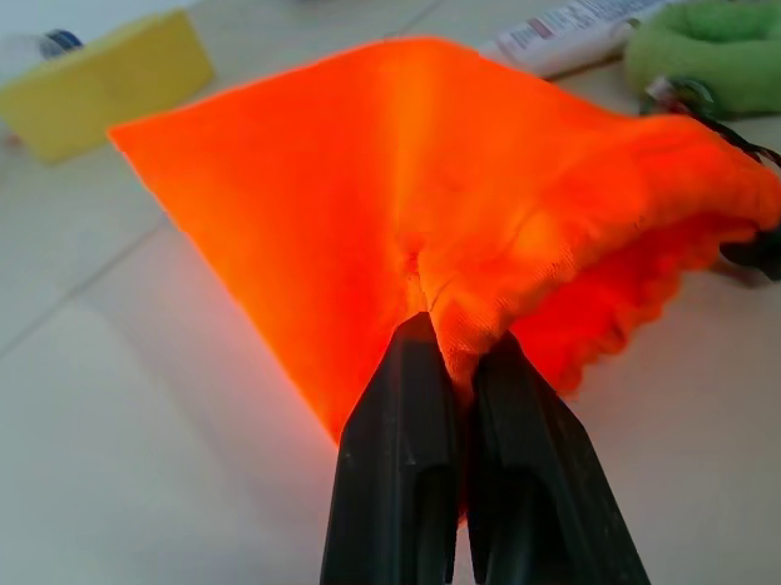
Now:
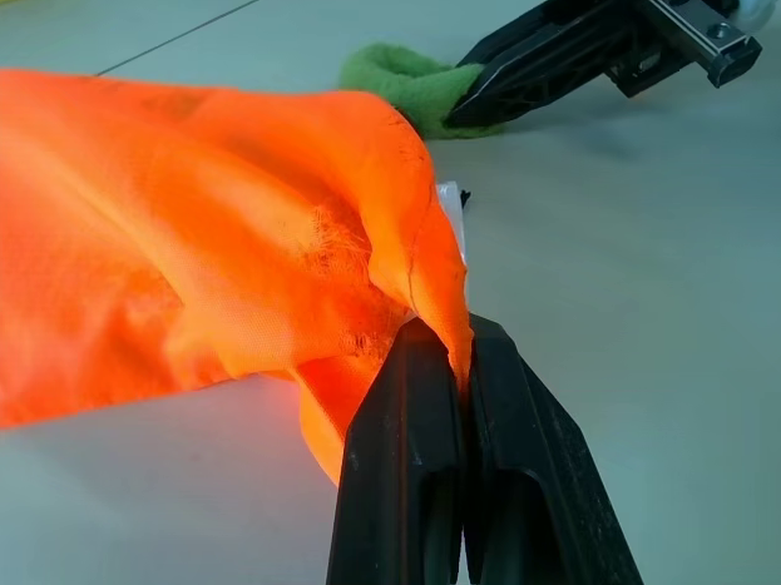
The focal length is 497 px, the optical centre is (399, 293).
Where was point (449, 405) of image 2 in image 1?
on the gripper
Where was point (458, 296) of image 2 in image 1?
moved
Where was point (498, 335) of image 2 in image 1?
on the gripper
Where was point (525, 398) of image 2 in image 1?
on the gripper
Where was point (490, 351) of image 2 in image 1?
on the gripper
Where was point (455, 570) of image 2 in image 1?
on the gripper
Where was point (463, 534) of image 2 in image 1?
on the gripper
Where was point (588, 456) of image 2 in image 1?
on the gripper
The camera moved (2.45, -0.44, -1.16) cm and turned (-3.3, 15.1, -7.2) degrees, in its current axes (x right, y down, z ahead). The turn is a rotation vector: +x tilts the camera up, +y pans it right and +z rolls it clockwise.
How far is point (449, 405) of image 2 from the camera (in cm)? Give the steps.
Match in image 1: it moves with the camera, so can't triangulate
Depth by eye ≈ 6.7 cm
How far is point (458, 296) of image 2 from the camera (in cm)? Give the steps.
Match in image 1: it moved, so can't triangulate
Depth by eye ≈ 7.8 cm
